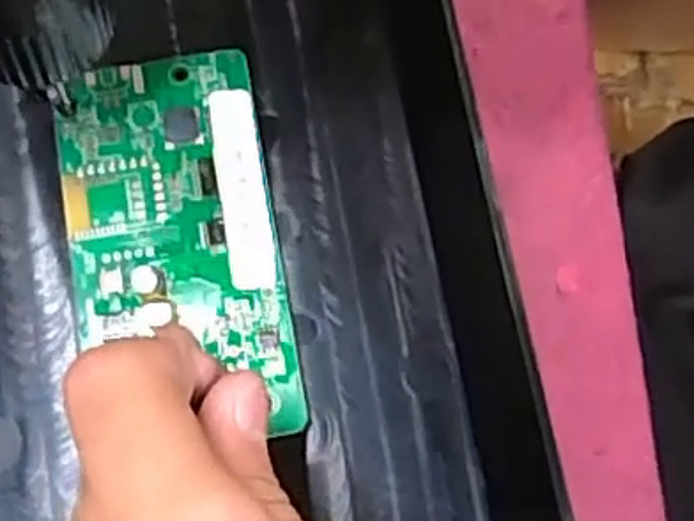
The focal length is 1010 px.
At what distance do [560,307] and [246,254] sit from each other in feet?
0.25

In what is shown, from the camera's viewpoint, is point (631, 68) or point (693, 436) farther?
point (631, 68)

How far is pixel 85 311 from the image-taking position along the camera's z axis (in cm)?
23.2

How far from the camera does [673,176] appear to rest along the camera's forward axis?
45.9 centimetres

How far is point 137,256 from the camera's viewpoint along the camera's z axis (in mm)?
235

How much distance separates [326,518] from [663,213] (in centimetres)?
26.9

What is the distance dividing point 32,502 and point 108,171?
78mm

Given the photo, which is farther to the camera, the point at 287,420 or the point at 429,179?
the point at 429,179

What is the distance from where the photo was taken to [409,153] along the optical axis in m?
0.25

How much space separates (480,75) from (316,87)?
0.04 meters

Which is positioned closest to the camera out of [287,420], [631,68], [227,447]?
[227,447]

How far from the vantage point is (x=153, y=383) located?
163 mm

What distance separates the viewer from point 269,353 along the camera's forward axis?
230 mm

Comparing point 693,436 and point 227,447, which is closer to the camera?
point 227,447

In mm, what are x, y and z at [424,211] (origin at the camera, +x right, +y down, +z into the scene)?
(19, -12, 250)

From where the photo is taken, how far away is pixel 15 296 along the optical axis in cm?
23.9

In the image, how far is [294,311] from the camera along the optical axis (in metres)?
0.24

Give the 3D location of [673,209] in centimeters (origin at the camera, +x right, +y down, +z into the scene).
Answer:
(14.1, -2.2, 43.9)

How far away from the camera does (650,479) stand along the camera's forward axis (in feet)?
0.78

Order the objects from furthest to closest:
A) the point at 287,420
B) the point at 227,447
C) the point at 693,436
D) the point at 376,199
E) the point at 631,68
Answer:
1. the point at 631,68
2. the point at 693,436
3. the point at 376,199
4. the point at 287,420
5. the point at 227,447

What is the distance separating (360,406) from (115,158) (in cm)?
8.3

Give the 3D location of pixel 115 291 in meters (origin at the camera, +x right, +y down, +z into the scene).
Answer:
(-0.053, 0.007, 0.232)

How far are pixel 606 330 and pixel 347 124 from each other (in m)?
0.08
